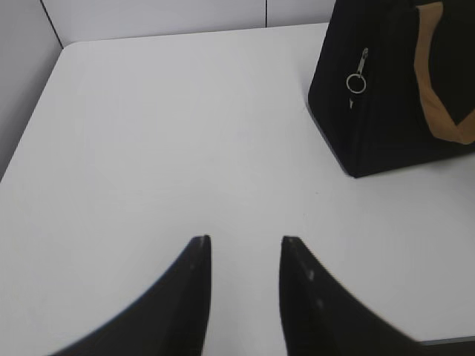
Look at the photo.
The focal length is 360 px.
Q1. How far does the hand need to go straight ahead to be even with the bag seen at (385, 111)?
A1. 26.3cm forward.

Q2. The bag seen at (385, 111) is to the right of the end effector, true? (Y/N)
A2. Y.

